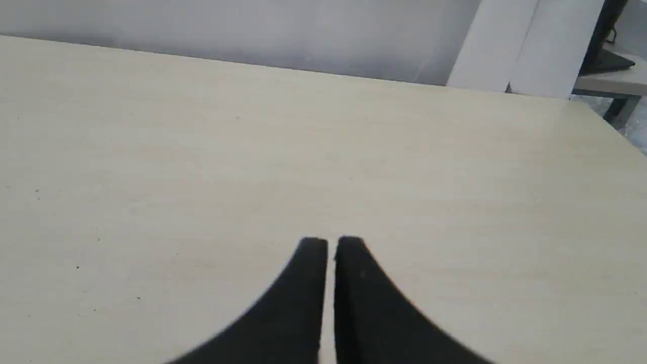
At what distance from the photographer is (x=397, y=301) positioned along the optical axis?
0.275 ft

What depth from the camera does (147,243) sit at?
0.35m

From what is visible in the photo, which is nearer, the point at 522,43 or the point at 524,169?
the point at 524,169

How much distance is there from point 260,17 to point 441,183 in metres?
0.38

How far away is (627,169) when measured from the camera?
1.945 ft

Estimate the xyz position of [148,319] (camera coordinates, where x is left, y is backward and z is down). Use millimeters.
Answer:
(115, -299, 98)

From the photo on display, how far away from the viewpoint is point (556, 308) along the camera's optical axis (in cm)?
36.5

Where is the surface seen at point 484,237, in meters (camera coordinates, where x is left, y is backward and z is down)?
(-0.151, -0.426, 0.062)

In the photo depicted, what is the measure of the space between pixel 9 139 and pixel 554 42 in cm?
74.8

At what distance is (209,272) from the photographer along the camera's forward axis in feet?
1.11

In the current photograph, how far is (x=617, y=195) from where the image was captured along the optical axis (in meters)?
0.53

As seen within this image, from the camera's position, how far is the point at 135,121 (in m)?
0.50

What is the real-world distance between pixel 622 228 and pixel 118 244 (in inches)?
19.20

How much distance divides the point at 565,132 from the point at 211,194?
522 mm

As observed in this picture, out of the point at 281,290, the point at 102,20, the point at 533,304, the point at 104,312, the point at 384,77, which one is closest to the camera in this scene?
the point at 281,290

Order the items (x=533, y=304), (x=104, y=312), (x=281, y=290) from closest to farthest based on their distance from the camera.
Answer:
(x=281, y=290), (x=104, y=312), (x=533, y=304)

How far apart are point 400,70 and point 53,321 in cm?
60.8

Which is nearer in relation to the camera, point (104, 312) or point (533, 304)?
point (104, 312)

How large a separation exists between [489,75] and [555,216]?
0.34m

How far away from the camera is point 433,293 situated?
1.173 feet

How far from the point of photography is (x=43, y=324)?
0.933 ft

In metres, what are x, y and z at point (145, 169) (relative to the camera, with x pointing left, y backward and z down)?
(0.170, -0.432, -0.002)

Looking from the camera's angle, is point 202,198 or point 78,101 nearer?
point 202,198
